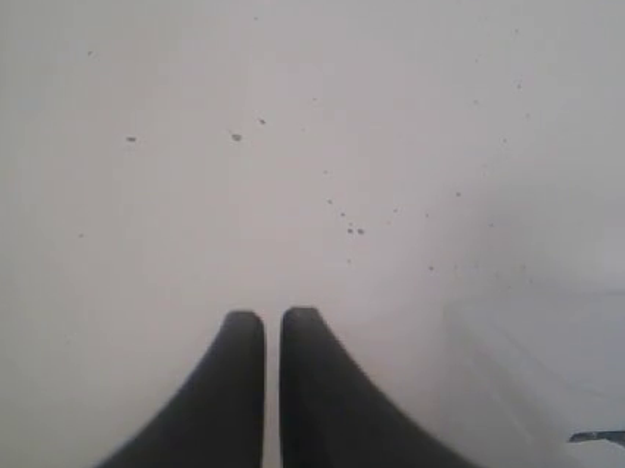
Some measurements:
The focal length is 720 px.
**Question:** What's the as-the-crow-flies distance from the surface at <225, 87> to the surface at <572, 386>? Roughly is fine.
**Answer:** Roughly 32 cm in a straight line.

**Question:** Let me know whether the surface at <589, 376> is farther from the camera than 20 cm.
**Answer:** yes

**Question:** the surface at <572, 386> vs the surface at <225, 87>, which is further away
**Answer:** The surface at <225, 87>, by depth.

**Question:** Let me check the distance from the surface at <311, 344> to the surface at <591, 380>. Roughly is fine.
**Answer:** Just about 37 cm.

**Question:** Find how much deeper the surface at <212, 207> is than the surface at <591, 380> in this image. Roughly is fine.
**Answer:** 14 cm.

**Question:** Depth check: which is nearer the camera, the surface at <292, 256> or the surface at <311, 344>?
**Answer:** The surface at <311, 344> sits closer.

